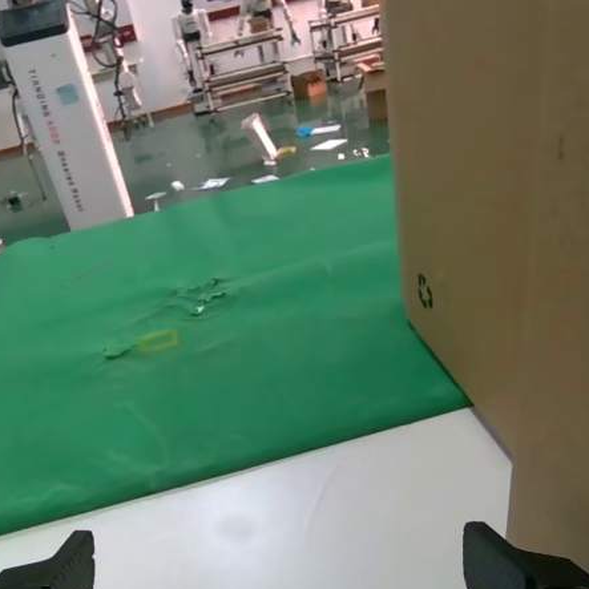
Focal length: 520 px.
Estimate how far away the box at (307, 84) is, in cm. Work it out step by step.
Real size ≈ 37.2 cm
Opposite edges: (292, 88), (325, 81)
Size in the image = sqrt((325 - 292)^2 + (88 - 81)^2) = 34 px
Distance from the camera = focal length * real size / size in the image = 520 * 37.2 / 34 = 568.9 cm
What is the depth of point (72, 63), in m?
2.084
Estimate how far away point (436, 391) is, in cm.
33.3
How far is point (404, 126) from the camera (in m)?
0.294
